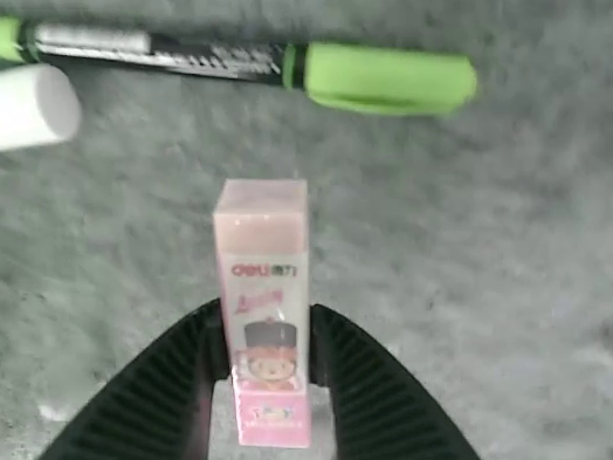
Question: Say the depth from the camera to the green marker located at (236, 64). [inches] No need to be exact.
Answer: 5 in

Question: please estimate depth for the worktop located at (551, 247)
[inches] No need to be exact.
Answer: 6 in

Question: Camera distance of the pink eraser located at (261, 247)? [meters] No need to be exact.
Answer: 0.11 m

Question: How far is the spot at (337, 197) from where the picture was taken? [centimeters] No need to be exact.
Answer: 16 cm

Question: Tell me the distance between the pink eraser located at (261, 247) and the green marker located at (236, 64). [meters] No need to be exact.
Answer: 0.05 m

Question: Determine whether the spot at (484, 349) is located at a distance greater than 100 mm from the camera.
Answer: yes

